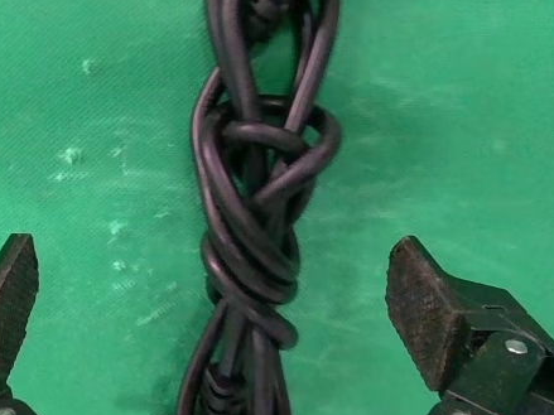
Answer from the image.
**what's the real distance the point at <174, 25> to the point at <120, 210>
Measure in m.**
Around 0.064 meters.

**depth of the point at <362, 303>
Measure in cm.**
The camera is 20.6 centimeters from the point at <362, 303>.

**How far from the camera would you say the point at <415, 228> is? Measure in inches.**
It's about 7.9 inches away.

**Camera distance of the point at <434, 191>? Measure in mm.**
Roughly 199 millimeters.

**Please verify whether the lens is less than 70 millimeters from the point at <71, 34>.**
no

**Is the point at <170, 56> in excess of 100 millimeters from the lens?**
yes

